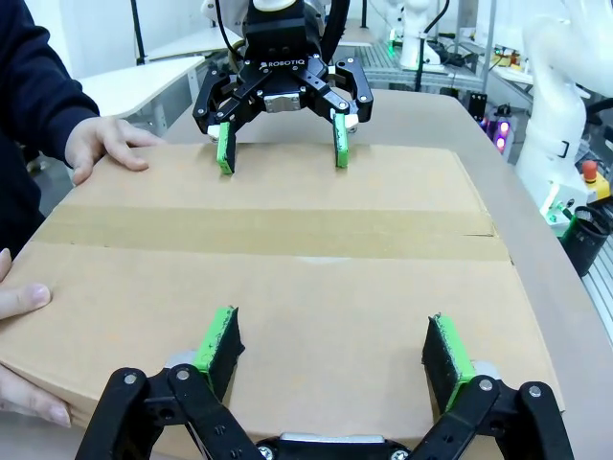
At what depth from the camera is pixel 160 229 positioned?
8.74 inches

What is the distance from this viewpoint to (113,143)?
0.292m

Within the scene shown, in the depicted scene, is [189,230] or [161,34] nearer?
[189,230]

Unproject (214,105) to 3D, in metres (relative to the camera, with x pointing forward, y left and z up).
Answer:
(0.285, 0.082, 0.114)

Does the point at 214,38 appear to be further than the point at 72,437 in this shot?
Yes

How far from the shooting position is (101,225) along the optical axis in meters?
0.227

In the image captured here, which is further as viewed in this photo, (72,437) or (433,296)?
(72,437)

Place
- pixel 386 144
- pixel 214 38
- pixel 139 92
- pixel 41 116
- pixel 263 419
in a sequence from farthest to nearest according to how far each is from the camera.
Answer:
pixel 214 38, pixel 139 92, pixel 386 144, pixel 41 116, pixel 263 419

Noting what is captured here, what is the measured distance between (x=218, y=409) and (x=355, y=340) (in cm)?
7.8

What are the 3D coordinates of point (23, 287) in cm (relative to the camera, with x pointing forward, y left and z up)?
(16.4, 17.7, -3.2)

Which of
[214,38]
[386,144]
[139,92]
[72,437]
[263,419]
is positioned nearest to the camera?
[263,419]

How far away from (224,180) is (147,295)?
11.7cm

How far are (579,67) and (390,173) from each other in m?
0.445

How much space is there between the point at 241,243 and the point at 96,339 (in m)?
0.103

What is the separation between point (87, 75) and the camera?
4.535ft

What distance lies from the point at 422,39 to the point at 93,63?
162.2 cm

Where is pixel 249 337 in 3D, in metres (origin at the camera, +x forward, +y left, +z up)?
(0.151, 0.026, -0.046)

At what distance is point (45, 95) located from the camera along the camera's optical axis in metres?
0.314

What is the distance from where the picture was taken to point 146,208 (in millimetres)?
241

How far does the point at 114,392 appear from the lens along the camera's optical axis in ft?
0.274

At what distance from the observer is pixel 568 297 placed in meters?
0.286

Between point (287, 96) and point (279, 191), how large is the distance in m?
0.086

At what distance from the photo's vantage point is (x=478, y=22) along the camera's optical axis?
1383mm
